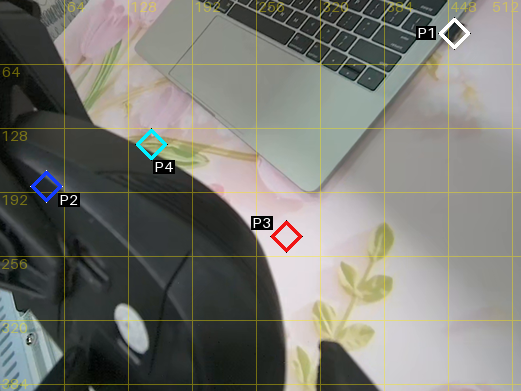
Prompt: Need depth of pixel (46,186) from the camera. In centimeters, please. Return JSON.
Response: {"estimate_cm": 8.2}

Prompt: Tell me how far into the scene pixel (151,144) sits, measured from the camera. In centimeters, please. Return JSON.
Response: {"estimate_cm": 40.9}

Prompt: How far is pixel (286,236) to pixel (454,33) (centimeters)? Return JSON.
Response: {"estimate_cm": 19.5}

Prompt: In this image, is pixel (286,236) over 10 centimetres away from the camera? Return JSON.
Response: {"estimate": true}

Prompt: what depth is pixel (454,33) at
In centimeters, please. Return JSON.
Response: {"estimate_cm": 31.4}

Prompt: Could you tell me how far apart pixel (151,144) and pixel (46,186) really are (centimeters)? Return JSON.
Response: {"estimate_cm": 33.8}

